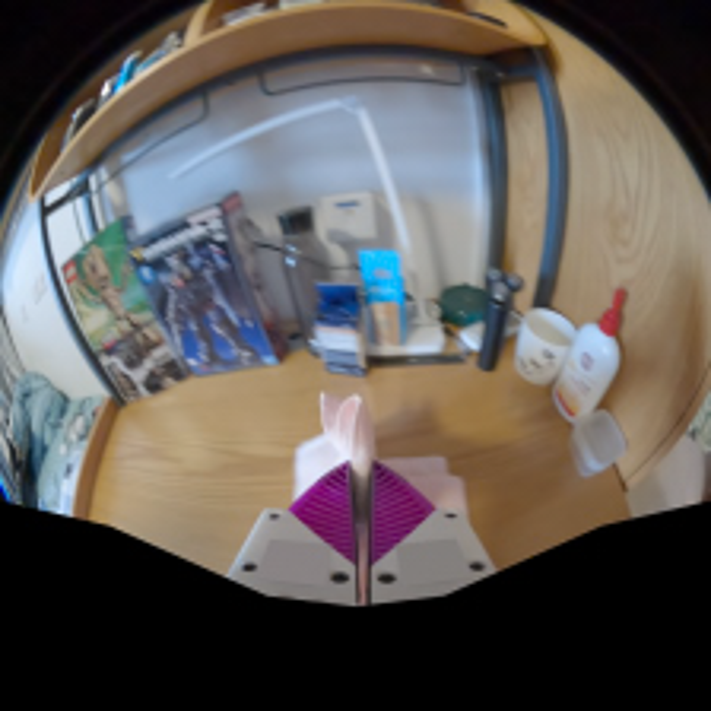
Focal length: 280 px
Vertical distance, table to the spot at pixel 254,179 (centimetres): 32
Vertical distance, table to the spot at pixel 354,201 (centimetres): 24
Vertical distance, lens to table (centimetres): 32
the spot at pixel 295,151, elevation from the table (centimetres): 35
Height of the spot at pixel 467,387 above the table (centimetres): 0
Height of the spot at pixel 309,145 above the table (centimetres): 36
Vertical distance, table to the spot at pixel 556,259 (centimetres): 17
